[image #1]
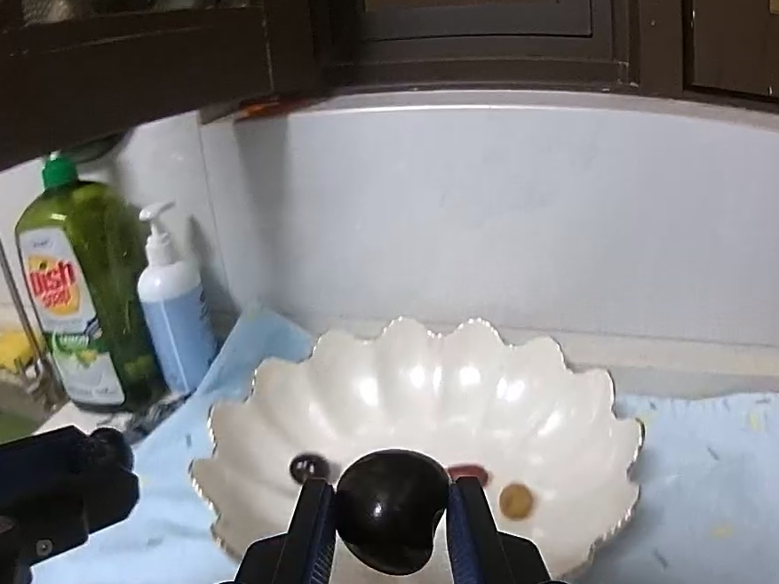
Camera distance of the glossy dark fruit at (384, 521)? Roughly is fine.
The glossy dark fruit at (384, 521) sits about 12 centimetres away.
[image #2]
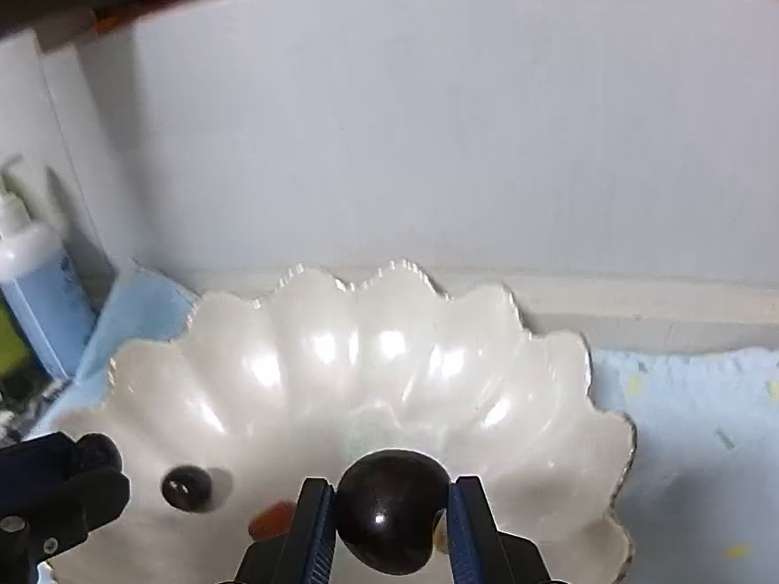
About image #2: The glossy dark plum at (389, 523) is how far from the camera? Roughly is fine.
Approximately 12 centimetres.
